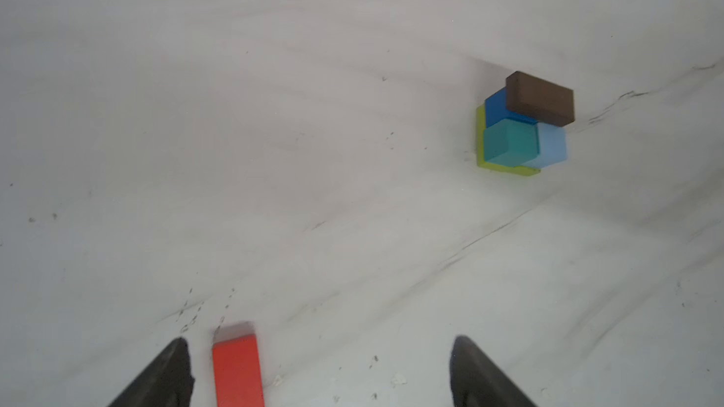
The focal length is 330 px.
> Does the right side of the frame lie nearer to the blue cube at <496, 109> than the left side does?
Yes.
> On which side should I place a label so it stays clear of the blue cube at <496, 109>, right or left?
Left.
> Would it be a mistake to describe the wood block tower as being to the left of the red oblong block at <239, 393> in this photo?
Yes.
> With image rows numbered from the top starting at zero, is the row number of the light-blue cube at <552, 145> smaller than that of the red oblong block at <239, 393>?
Yes.
> Would the left-right distance between the red oblong block at <239, 393> and the light-blue cube at <552, 145> start shrinking if the red oblong block at <239, 393> rolled toward the right of the picture?
Yes.
> Suppose the wood block tower gets nudged to the right in the picture; would it end up more centred?
No.
